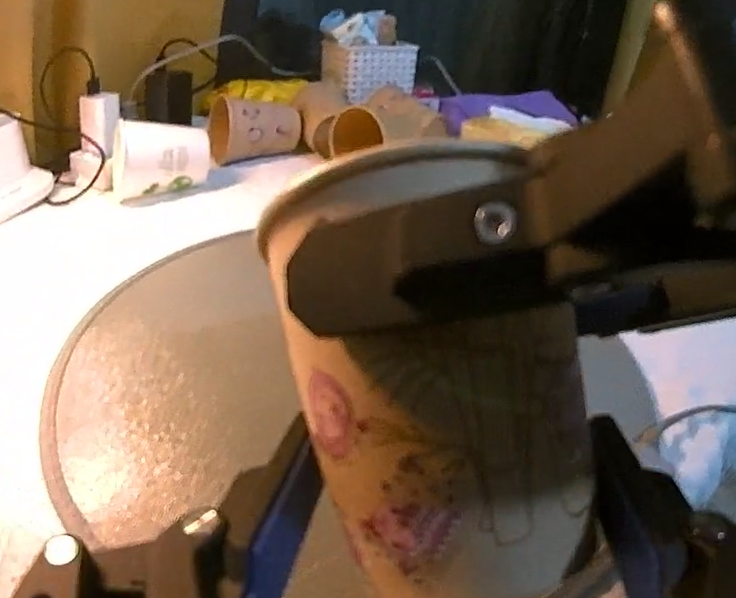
Behind the spot at pixel column 384, row 291, at a greater camera distance, sits the spot at pixel column 102, row 529, by 8.1 centimetres.
The distance separating the spot at pixel column 102, row 529 and the spot at pixel column 229, row 429 is roughly 7.1 centimetres.
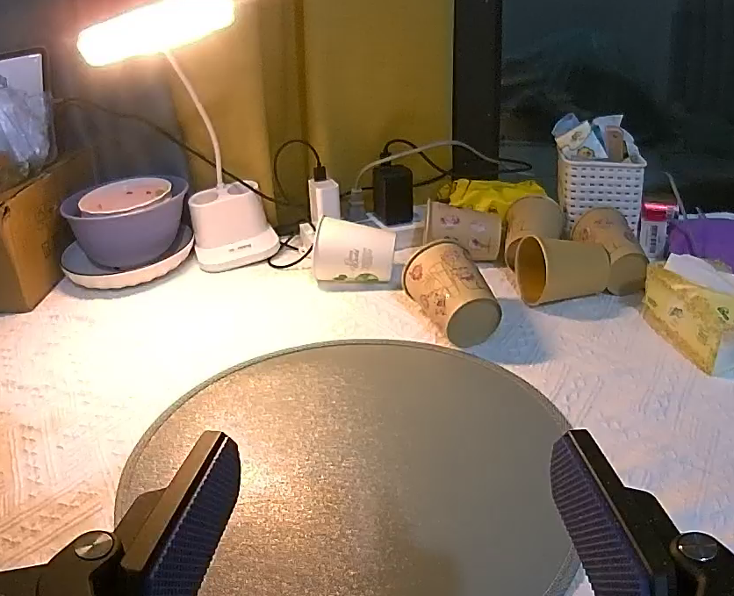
Behind the spot at pixel column 625, row 383, at a greater camera distance, sits the spot at pixel column 34, row 276, by 15.0 centimetres.
The distance separating the spot at pixel column 82, row 585 and the spot at pixel column 377, row 595 is roughly 23.3 centimetres.
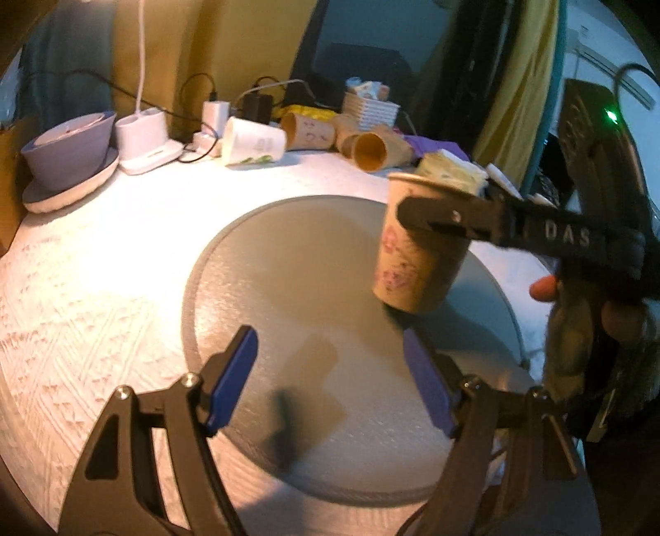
The distance separating the spot at pixel column 230, row 454 and the spot at pixel column 327, row 74 is roughly 71.1 centimetres.
